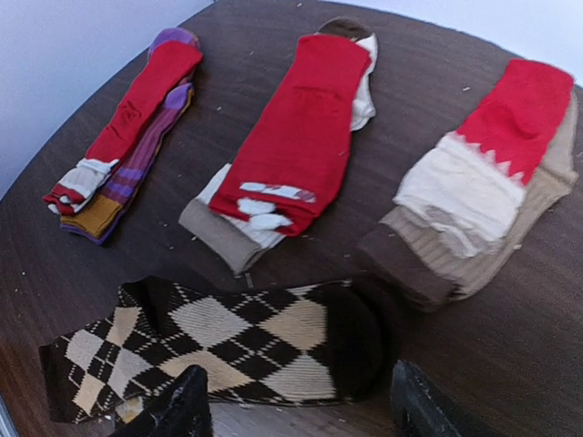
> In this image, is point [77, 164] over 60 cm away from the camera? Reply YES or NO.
NO.
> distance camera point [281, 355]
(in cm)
Its depth is about 17.6 cm.
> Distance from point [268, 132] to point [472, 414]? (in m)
About 0.261 m.
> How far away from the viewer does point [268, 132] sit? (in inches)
Around 10.0 in.
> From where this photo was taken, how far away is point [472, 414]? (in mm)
Looks like 144 mm.
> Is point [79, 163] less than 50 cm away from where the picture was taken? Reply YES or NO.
YES.
